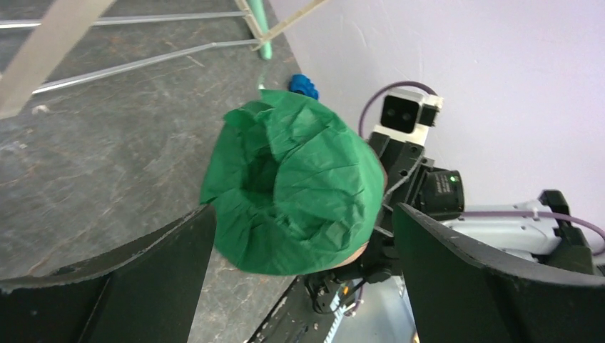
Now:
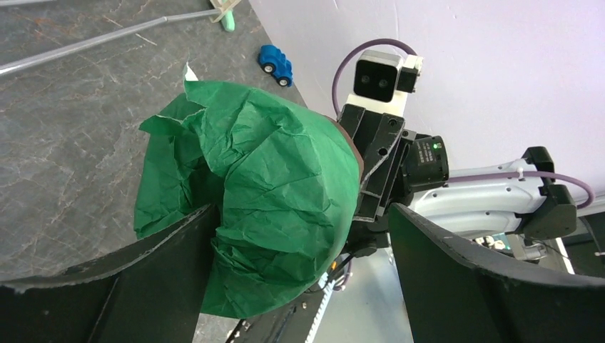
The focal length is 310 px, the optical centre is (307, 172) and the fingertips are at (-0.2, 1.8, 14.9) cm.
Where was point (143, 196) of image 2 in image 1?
[209, 178]
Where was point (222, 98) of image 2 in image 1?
[286, 103]
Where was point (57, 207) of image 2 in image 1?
[109, 201]
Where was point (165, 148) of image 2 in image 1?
[233, 141]
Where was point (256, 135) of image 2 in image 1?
[310, 131]
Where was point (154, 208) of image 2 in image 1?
[217, 187]
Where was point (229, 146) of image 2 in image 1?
[288, 137]
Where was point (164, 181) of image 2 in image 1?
[227, 168]
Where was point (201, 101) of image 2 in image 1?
[271, 103]
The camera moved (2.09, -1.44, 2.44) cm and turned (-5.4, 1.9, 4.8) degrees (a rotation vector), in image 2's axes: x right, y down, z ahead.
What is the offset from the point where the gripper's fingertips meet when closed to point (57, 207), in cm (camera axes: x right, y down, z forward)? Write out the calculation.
In image 1: (109, 201)
Lens distortion: small
Corrected for the turn = (109, 201) rotated by (5.4, -1.9, -4.8) degrees = (98, 189)
Shift in x = 98 − 57 = 41 px
Pixels from centre = 98 − 307 = -209 px
Depth = (focal length × move right − pixels from centre × move ahead) ÷ shift = (310 × 2.09 − (-209) × 2.44) ÷ 41 = (647.9 − (-509.96)) ÷ 41 = 1157.86 ÷ 41 = 28.2 cm
Right of the camera ≈ -23.1 cm
Down from the camera ≈ 3.2 cm
From the fingertips = (right, down, depth) − fingertips = (-23.1, 3.2, 28.2) − (-0.2, 1.8, 14.9) = (-22.9, 1.4, 13.3) cm
Between the fingers? no
